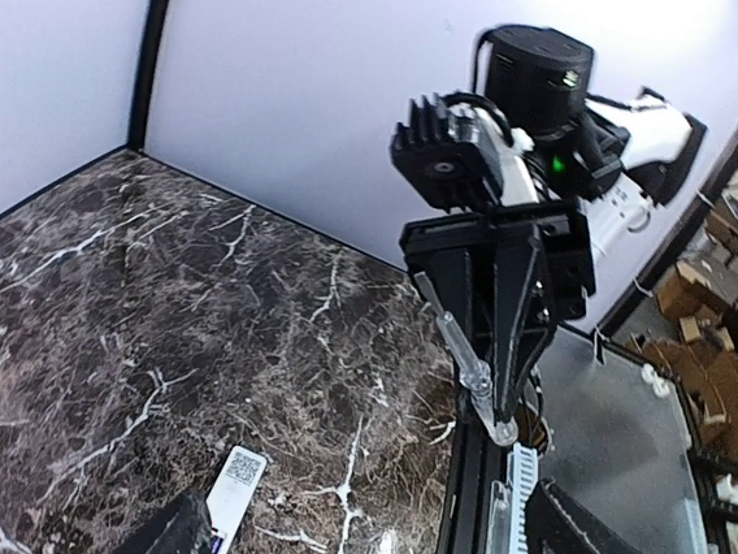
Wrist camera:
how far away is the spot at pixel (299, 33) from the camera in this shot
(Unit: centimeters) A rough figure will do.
65cm

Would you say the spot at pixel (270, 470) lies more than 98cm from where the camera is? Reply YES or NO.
NO

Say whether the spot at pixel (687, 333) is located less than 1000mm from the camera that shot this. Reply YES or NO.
NO

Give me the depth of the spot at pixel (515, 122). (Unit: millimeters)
239mm

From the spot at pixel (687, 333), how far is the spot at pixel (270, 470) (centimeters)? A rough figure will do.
335cm

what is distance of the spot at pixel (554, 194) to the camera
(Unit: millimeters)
306mm

